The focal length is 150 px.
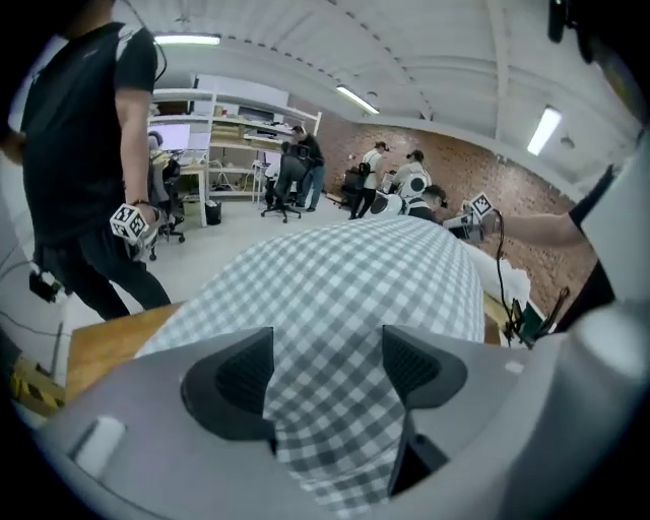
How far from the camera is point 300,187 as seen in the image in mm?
2163
